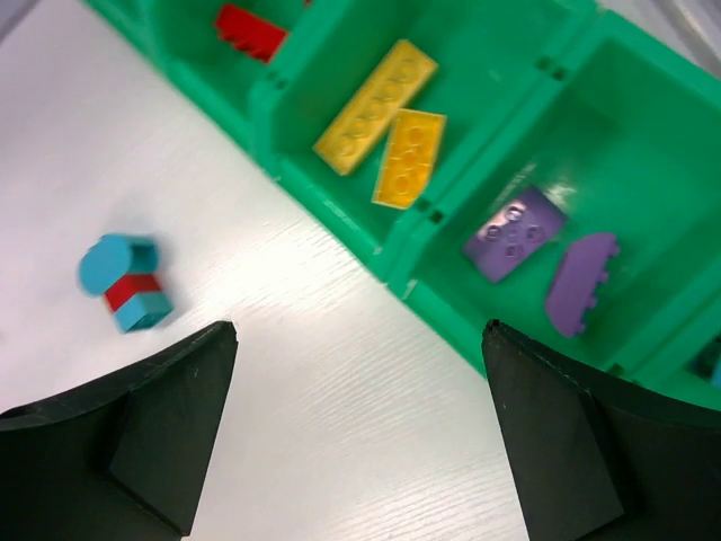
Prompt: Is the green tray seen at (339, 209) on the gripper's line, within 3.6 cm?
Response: No

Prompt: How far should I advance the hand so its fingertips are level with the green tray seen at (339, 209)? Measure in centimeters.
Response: 12.9 cm forward.

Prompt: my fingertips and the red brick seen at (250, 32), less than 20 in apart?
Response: Yes

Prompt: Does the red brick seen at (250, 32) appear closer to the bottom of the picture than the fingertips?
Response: No.

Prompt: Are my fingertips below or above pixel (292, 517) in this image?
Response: Above.

